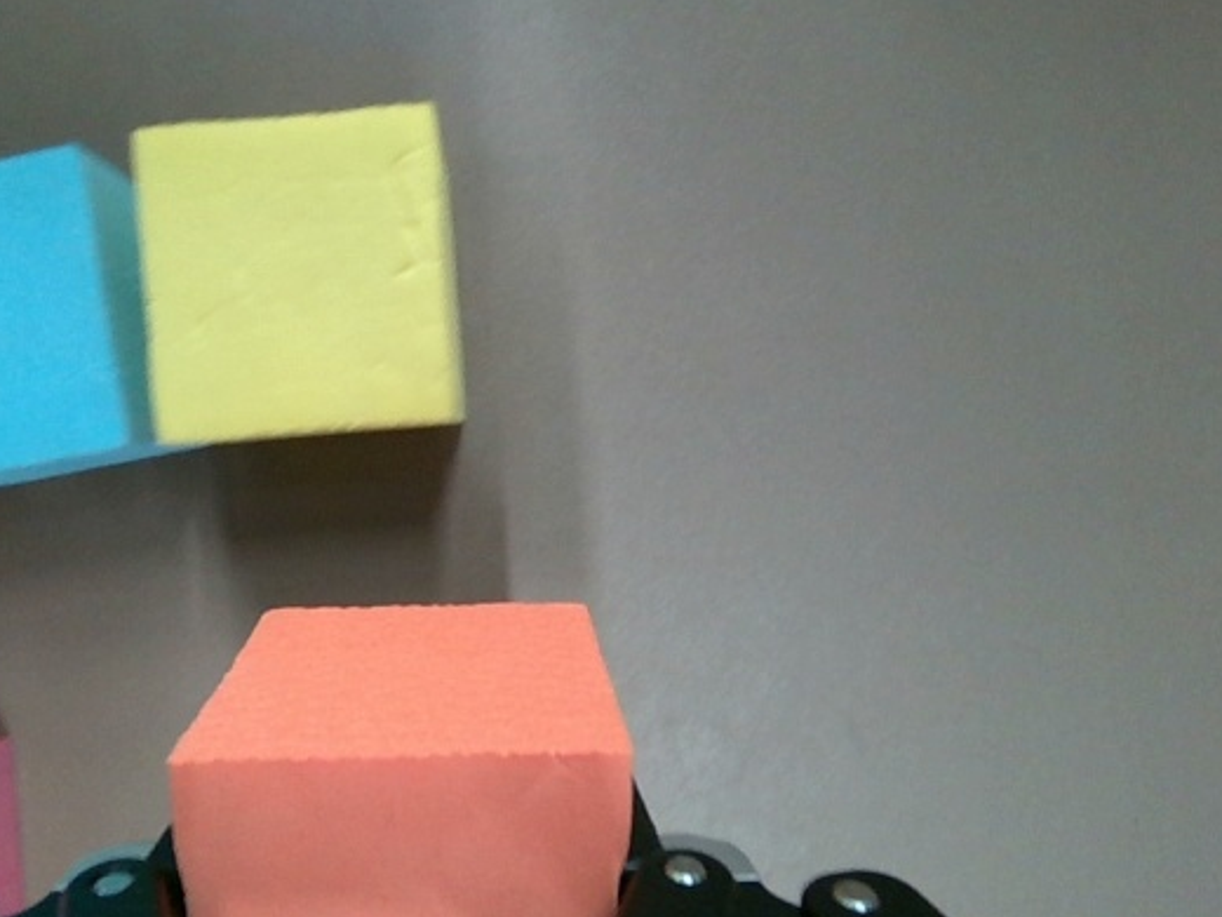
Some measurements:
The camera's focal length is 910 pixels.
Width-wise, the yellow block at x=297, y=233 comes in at 5.9 centimetres.
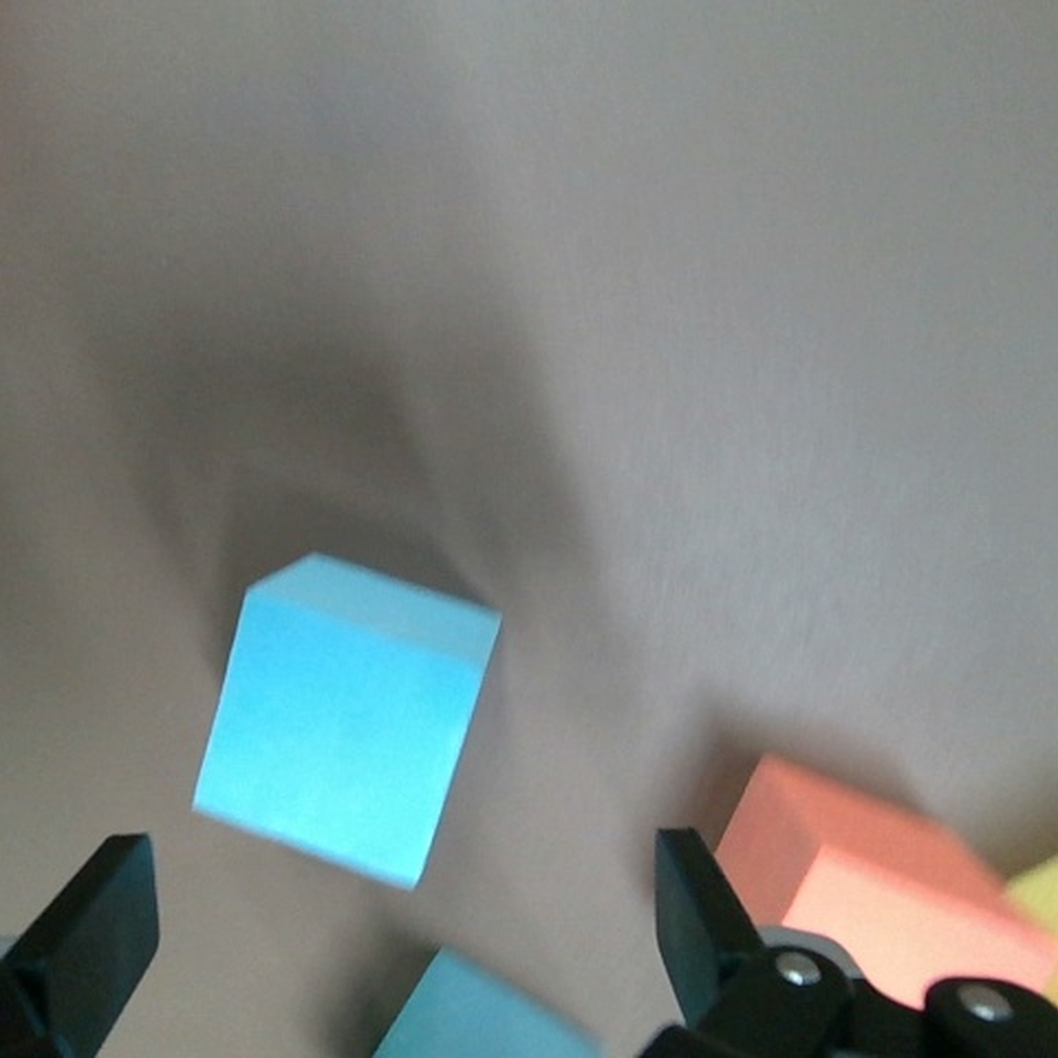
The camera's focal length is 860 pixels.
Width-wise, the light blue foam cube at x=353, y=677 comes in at 6.0 centimetres.
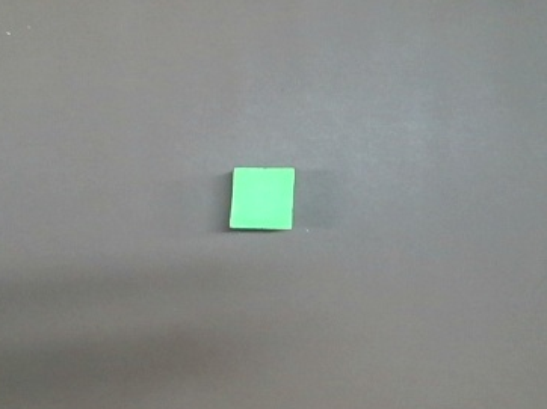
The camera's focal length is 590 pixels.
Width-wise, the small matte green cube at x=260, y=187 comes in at 5.8 centimetres.
